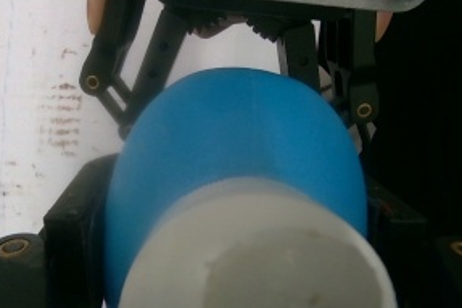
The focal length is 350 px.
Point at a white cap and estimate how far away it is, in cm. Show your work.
Location: (256, 274)
Edges: (134, 264), (380, 264)
Span in pixels = 380 - 134 = 246 px
True span ~ 3.8 cm
Distance = focal length * true span / span in pixels = 350 * 3.8 / 246 = 5.4 cm
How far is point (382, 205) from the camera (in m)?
0.079
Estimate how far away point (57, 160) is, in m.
0.349
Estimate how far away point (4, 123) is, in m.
0.348
